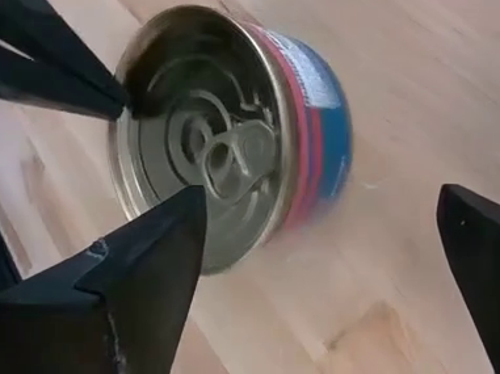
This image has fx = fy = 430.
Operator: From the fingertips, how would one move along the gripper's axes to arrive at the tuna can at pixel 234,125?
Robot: Left by 2.8 cm; up by 1.3 cm; forward by 2.7 cm
